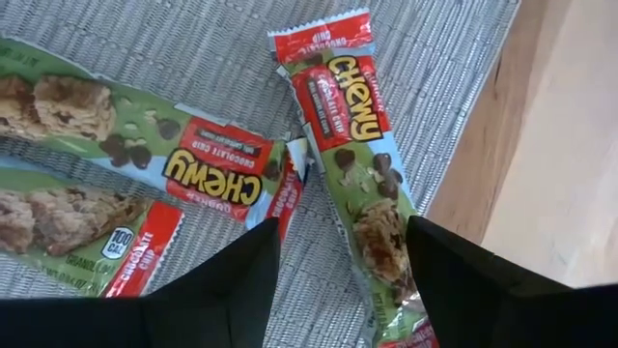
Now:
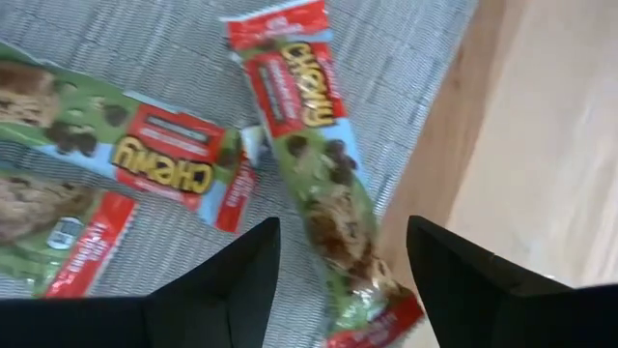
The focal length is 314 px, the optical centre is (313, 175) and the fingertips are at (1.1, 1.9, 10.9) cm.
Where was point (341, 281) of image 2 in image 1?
[388, 292]
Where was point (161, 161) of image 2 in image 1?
[212, 174]
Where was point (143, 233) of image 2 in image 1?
[188, 242]
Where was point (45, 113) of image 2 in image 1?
[102, 127]
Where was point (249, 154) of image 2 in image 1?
[296, 166]
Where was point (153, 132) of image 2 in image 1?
[203, 145]
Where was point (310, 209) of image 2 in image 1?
[358, 222]
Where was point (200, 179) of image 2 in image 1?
[248, 191]
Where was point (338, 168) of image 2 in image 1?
[384, 181]
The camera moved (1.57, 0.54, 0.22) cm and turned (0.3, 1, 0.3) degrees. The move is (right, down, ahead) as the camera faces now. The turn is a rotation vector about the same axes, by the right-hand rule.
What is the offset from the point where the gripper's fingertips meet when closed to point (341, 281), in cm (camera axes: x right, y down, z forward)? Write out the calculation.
Same point in image 1: (388, 292)
Lens distortion: small
Without the rotation = (388, 292) rotated by (-0.3, -1, -0.3) degrees = (383, 293)
Shift in x = 383 − 341 = 42 px
Pixels from centre = 383 − 313 = 70 px
Depth = (focal length × move right − pixels from centre × move ahead) ÷ shift = (314 × 1.57 − 70 × 0.22) ÷ 42 = (492.98 − 15.4) ÷ 42 = 477.58 ÷ 42 = 11.4 cm
Right of the camera = (x − centre x) × depth ÷ focal length = (341 − 313) × 11.4 ÷ 314 = 1.0 cm
Down from the camera = (y − centre y) × depth ÷ focal length = (281 − 175) × 11.4 ÷ 314 = 3.8 cm
Offset = (right, down, depth) − fingertips = (1.0, 3.8, 11.4) − (1.1, 1.9, 10.9) = (-0.1, 1.9, 0.5) cm
If I closed now, would that point be between the fingertips? no
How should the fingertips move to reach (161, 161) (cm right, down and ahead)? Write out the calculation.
Same point in image 1: (212, 174)
Lens distortion: small
Without the rotation = (212, 174) rotated by (-0.3, -1, -0.3) degrees = (206, 176)
Shift in x = 206 − 161 = 45 px
Pixels from centre = 206 − 313 = -107 px
Depth = (focal length × move right − pixels from centre × move ahead) ÷ shift = (314 × 1.57 − (-107) × 0.22) ÷ 45 = (492.98 − (-23.54)) ÷ 45 = 516.52 ÷ 45 = 11.5 cm
Right of the camera = (x − centre x) × depth ÷ focal length = (161 − 313) × 11.5 ÷ 314 = -5.6 cm
Down from the camera = (y − centre y) × depth ÷ focal length = (161 − 175) × 11.5 ÷ 314 = -0.5 cm
Offset = (right, down, depth) − fingertips = (-5.6, -0.5, 11.5) − (1.1, 1.9, 10.9) = (-6.7, -2.4, 0.6) cm
If I closed now, would that point be between the fingertips? no
